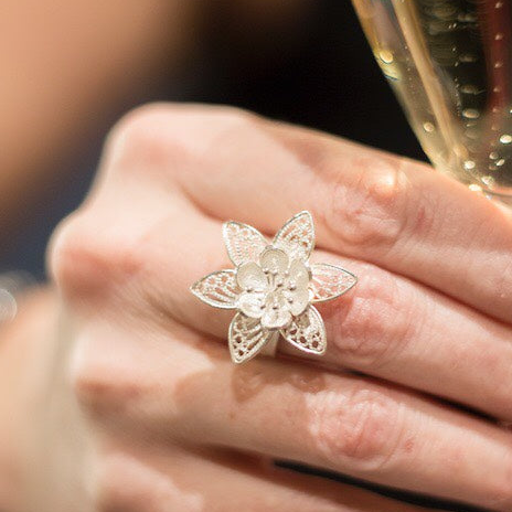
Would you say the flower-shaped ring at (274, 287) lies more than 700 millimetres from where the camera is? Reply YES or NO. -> NO.
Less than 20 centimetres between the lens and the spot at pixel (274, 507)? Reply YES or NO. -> NO.
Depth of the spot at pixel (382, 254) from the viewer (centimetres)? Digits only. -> 32.8
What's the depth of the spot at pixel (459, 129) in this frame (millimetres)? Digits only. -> 327
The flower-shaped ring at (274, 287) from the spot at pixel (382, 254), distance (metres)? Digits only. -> 0.020
